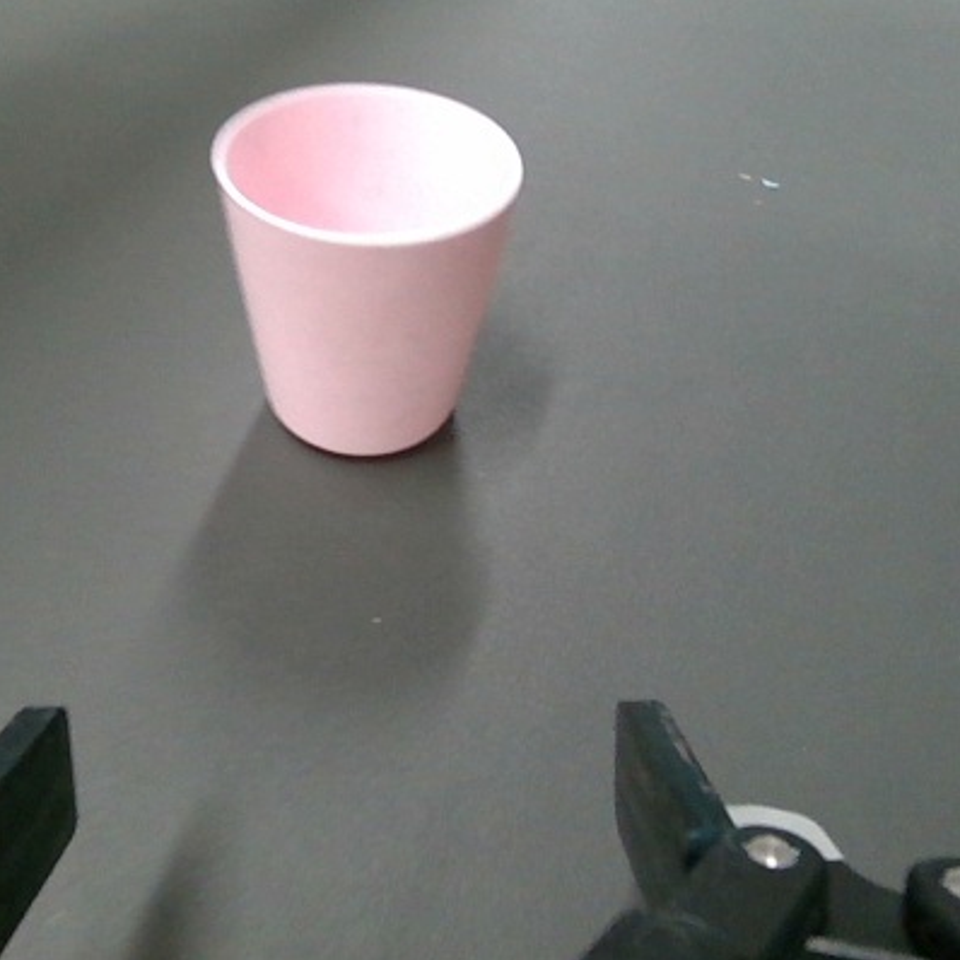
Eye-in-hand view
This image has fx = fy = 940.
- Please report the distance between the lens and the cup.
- About 20.8 centimeters
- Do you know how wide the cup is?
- About 7.0 centimeters
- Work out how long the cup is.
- About 9.9 centimeters
